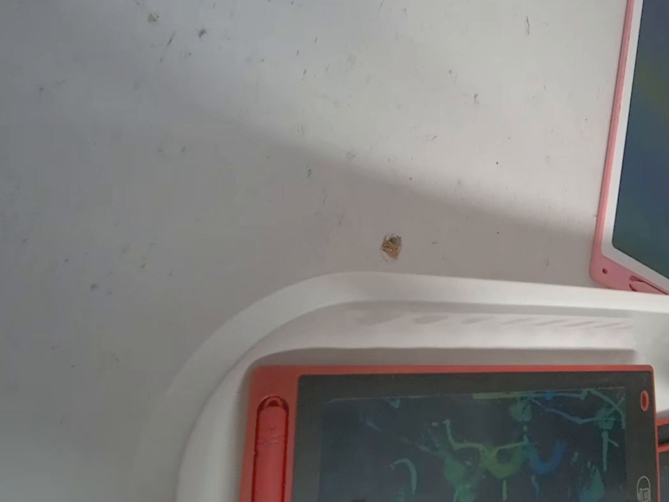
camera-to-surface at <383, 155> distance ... 22.0 cm
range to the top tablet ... 17.7 cm
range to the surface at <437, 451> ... 17.7 cm
